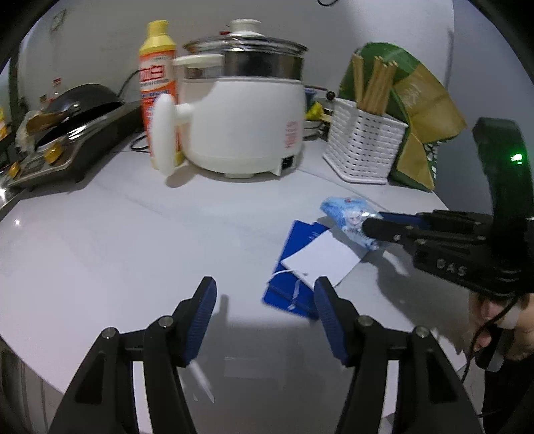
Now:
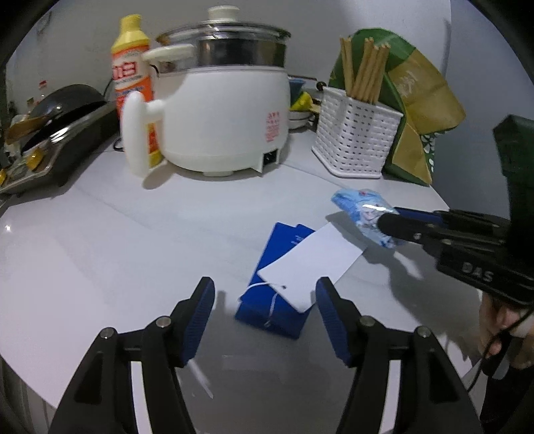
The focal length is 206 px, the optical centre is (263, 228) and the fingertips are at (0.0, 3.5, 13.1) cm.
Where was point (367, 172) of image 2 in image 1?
[374, 178]
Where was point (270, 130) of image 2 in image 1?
[289, 138]
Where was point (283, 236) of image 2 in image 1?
[302, 232]
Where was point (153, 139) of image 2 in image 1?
[178, 140]
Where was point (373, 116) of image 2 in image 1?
[381, 126]
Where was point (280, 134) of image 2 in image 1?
[297, 141]
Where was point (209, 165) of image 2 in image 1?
[230, 167]
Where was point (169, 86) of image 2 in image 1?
[196, 92]
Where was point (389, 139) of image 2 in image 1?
[395, 147]
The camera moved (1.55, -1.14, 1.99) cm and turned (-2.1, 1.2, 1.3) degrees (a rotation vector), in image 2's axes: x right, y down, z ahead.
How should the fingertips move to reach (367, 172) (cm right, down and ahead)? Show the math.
Same point in image 1: (374, 178)
Lens distortion: too large to triangulate
Depth by eye ≈ 27.3 cm
Right of the camera ≈ 15.6 cm
Down from the camera ≈ -8.4 cm
Offset = (right, down, depth) - fingertips = (15.6, -8.4, 27.3) - (0.0, 3.5, 13.1) = (15.6, -11.9, 14.2) cm
Between the fingers? no
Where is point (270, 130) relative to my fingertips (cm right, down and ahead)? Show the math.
Same point in image 1: (289, 138)
Lens distortion: too large to triangulate
Depth by eye ≈ 21.4 cm
Right of the camera ≈ 0.8 cm
Down from the camera ≈ -11.0 cm
Offset = (right, down, depth) - fingertips = (0.8, -11.0, 21.4) - (0.0, 3.5, 13.1) = (0.8, -14.5, 8.3) cm
Between the fingers? no
